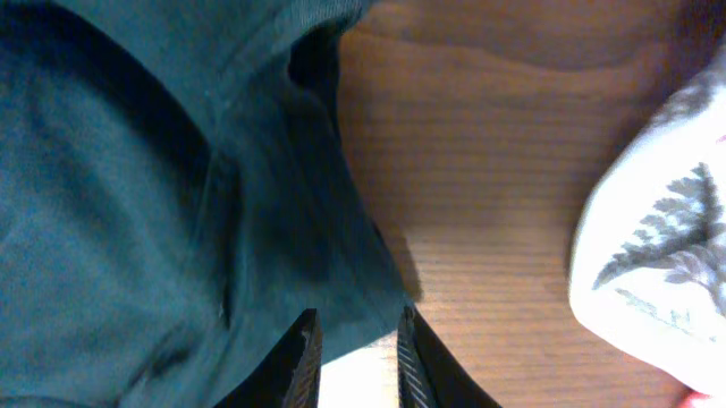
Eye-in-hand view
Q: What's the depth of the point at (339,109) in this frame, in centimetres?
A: 11.1 centimetres.
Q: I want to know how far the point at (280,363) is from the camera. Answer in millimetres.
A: 66 millimetres.
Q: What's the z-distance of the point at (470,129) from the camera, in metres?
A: 0.117 metres.
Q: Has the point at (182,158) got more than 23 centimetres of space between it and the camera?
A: No.
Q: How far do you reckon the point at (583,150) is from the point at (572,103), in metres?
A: 0.016 metres.
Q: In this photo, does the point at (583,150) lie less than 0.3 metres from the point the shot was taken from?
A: Yes.
